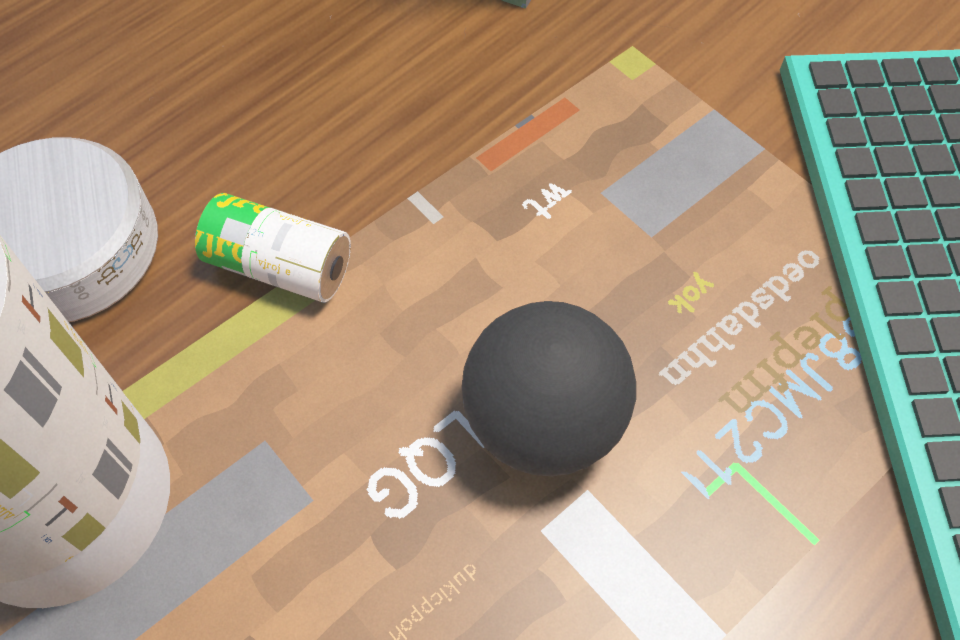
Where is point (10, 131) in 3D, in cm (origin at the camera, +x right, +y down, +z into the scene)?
(-24.0, -9.6, 47.6)

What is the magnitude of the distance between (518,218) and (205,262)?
0.491 feet

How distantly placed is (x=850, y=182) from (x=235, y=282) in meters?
0.293

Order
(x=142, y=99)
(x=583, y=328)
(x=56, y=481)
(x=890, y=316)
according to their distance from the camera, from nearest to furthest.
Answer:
(x=56, y=481) < (x=583, y=328) < (x=890, y=316) < (x=142, y=99)

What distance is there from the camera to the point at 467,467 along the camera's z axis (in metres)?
0.389

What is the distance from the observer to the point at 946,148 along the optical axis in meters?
0.453

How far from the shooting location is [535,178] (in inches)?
18.23

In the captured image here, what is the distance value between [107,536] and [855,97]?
0.400 metres

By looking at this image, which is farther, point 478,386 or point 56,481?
point 478,386

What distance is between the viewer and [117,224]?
1.332 ft

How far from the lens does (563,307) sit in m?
0.357

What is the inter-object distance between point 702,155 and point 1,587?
0.362 meters

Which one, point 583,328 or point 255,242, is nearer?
point 583,328

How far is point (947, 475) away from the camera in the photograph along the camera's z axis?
1.219ft

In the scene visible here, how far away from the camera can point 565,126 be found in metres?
0.480

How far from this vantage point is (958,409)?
0.389 metres

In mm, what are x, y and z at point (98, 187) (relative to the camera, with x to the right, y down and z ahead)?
(-170, -59, 416)
